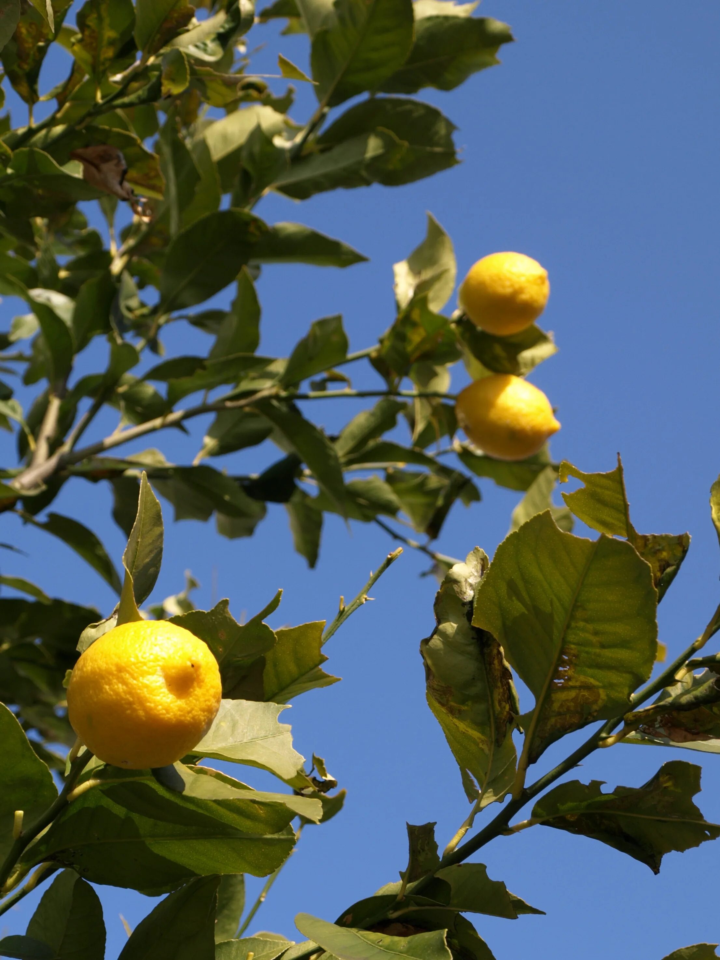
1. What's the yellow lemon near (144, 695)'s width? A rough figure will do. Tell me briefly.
About 6 cm across.
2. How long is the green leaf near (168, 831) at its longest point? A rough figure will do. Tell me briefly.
close to 12 cm
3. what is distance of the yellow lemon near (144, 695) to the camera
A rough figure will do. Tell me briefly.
I'd say 56 cm.
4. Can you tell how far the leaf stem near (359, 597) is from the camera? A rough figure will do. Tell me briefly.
Roughly 60 cm.
